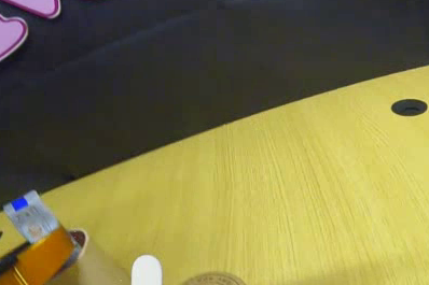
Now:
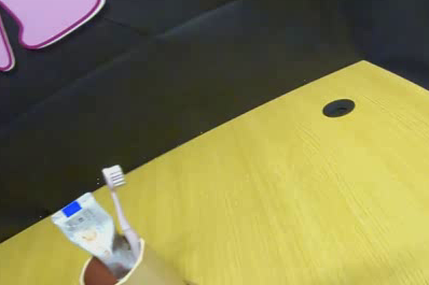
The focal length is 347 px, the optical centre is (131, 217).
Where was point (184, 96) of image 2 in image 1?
[243, 69]
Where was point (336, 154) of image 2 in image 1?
[405, 152]
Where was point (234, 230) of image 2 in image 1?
[286, 221]
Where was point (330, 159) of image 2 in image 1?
[399, 157]
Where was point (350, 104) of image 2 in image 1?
[422, 105]
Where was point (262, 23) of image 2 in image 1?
[336, 5]
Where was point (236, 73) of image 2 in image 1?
[302, 54]
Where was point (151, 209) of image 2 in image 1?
[190, 185]
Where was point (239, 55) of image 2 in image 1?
[308, 35]
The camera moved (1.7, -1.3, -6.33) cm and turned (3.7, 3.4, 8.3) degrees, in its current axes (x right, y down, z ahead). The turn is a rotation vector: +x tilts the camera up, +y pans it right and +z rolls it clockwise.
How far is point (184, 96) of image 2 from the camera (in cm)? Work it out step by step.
Match in image 1: (243, 69)
Lens distortion: too large to triangulate
Depth by eye ≈ 58.7 cm
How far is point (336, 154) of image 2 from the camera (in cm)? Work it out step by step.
Match in image 1: (405, 152)
Lens distortion: too large to triangulate
Depth by eye ≈ 38.4 cm
